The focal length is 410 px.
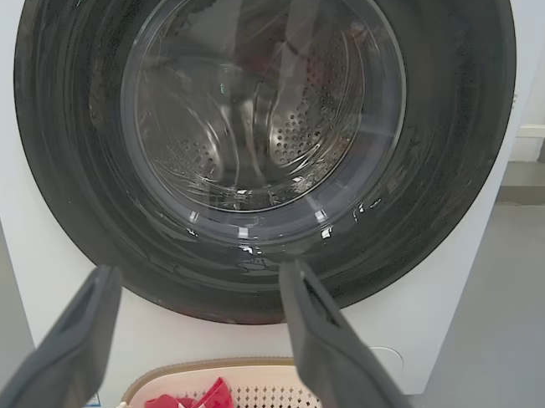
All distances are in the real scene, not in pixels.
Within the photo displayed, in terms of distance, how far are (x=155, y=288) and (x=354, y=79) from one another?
0.314 meters

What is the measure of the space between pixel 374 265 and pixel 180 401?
0.302 meters

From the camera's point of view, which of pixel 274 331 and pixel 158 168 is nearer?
pixel 158 168

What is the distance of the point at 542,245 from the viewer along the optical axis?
3.726 feet

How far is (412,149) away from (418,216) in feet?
0.240

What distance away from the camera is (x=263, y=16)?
401mm

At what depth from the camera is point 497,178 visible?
51.3cm

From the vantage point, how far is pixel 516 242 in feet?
3.749

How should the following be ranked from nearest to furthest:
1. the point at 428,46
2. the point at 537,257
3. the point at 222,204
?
the point at 428,46 < the point at 222,204 < the point at 537,257

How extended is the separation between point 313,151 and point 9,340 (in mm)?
641

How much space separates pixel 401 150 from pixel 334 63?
11.4cm

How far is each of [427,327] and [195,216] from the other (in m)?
0.359

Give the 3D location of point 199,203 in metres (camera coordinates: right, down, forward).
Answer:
(-0.086, 0.000, 0.481)

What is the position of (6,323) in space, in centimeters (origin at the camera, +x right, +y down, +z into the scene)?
(-50.5, 23.1, 73.1)

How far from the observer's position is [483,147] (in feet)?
1.431

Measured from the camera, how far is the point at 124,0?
13.41 inches

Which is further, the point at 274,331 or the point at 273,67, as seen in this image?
the point at 274,331

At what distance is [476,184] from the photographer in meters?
0.454

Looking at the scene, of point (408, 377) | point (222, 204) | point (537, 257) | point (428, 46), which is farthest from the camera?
point (537, 257)

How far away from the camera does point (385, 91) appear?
1.489ft

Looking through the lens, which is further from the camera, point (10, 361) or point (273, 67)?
point (10, 361)

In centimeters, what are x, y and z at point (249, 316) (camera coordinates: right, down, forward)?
(-2.9, 13.5, 50.2)

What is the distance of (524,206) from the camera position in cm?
133.2
